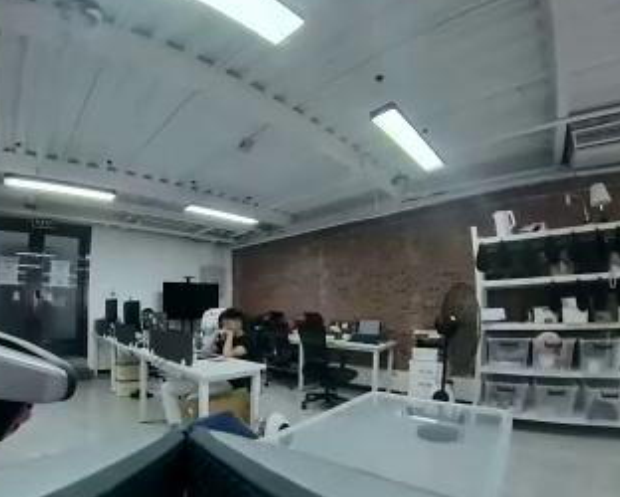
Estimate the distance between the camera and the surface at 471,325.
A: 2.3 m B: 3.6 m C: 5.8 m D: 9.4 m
B
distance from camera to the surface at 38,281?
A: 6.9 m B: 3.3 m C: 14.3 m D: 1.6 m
B
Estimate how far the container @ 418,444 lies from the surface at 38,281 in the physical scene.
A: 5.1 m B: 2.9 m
A
